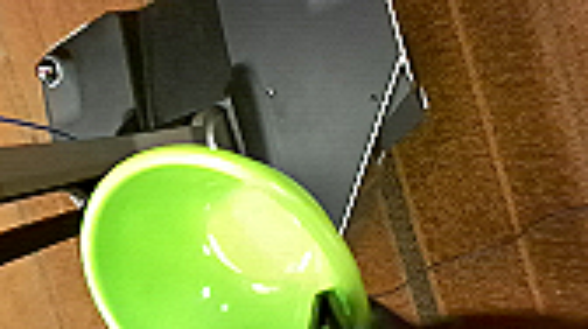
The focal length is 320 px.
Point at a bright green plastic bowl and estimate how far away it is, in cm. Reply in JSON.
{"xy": [215, 250], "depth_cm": 16.5}
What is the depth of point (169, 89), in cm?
50.4
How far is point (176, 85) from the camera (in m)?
0.498
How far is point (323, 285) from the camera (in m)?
0.142
